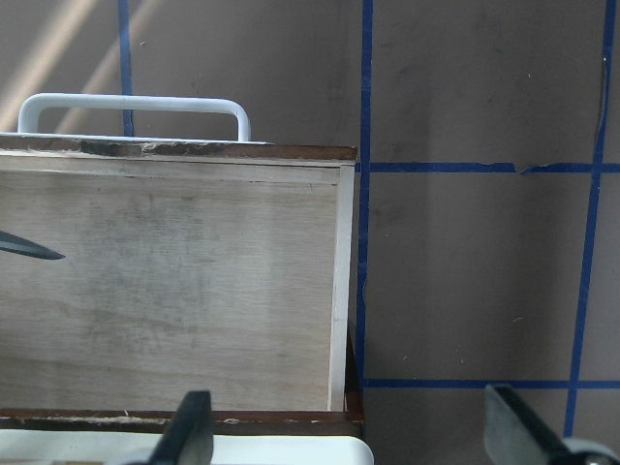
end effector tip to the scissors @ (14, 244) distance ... 10 inches
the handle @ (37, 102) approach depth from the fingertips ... 7 inches
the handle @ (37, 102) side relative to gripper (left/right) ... left
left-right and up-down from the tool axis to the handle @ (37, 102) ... left: 8 inches and up: 5 inches
